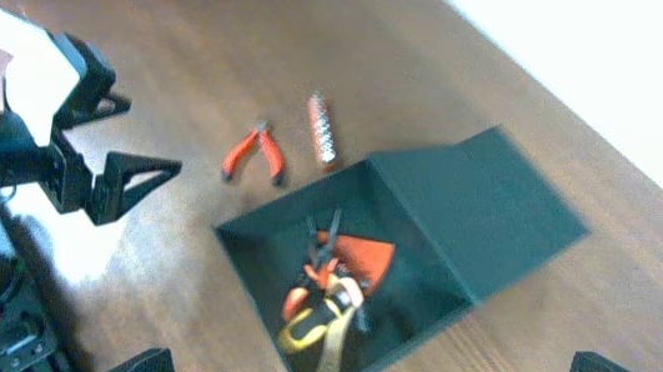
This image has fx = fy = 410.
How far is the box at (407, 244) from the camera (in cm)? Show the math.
Real size ≈ 20.2 cm
Edge pixels: (363, 160), (449, 324)
Apparent size = √((449 − 363)² + (324 − 160)²) = 185 px
Depth = focal length × real size ÷ apparent size = 410 × 20.2 ÷ 185 = 44.8 cm
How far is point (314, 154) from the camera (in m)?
0.552
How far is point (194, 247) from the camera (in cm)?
47.1
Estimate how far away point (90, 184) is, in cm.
33.7
